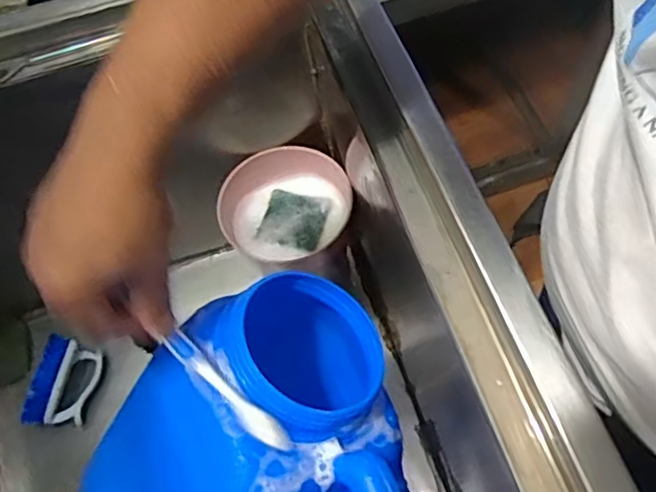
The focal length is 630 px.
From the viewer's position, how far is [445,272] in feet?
1.445

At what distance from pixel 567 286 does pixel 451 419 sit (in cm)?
48.4

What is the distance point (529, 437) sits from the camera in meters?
0.382

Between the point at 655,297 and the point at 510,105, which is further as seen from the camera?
the point at 510,105

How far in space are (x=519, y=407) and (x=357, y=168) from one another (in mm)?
390

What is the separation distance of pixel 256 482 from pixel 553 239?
237 millimetres

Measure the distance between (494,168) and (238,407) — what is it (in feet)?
4.295

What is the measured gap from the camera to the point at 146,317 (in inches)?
15.02

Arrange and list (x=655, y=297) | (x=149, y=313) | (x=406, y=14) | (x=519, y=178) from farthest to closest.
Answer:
(x=519, y=178)
(x=406, y=14)
(x=149, y=313)
(x=655, y=297)

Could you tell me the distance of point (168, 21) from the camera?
0.309m

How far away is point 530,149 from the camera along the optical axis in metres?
1.574

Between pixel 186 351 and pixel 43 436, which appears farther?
pixel 43 436

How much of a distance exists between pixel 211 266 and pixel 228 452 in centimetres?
52.0

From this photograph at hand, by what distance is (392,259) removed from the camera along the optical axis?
2.874ft

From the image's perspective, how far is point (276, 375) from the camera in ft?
1.757

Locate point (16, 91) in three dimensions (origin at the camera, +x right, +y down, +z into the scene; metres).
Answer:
(-0.279, -0.140, 0.579)

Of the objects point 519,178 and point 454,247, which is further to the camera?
point 519,178

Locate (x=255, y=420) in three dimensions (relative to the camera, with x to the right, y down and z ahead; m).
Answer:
(-0.045, 0.110, 0.401)

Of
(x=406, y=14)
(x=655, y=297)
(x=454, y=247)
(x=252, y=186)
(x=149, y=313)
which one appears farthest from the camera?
(x=406, y=14)

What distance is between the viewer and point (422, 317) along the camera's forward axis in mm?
845

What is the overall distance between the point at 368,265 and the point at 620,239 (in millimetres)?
581

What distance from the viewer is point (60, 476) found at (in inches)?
32.25

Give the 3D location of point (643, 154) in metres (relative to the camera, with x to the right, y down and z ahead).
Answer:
(0.137, -0.039, 0.261)
